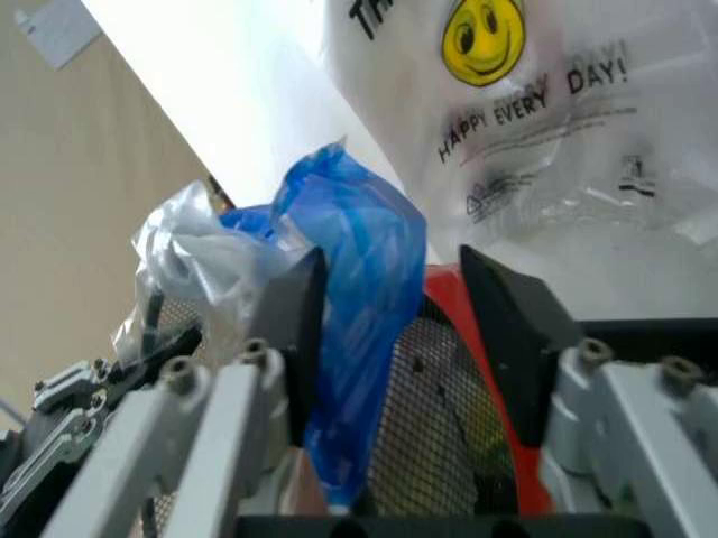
- closer one (point [655, 165], point [263, 107]): point [655, 165]
- closer one (point [681, 150], point [583, 210]): point [681, 150]
- closer one (point [20, 345], point [275, 138]): point [275, 138]
- point [590, 120] camera range: 269mm
- range point [583, 210] to point [263, 107]: 506mm
- point [590, 120] → point [20, 345] length: 2266mm
- point [275, 138] to point [655, 165] dist: 563mm
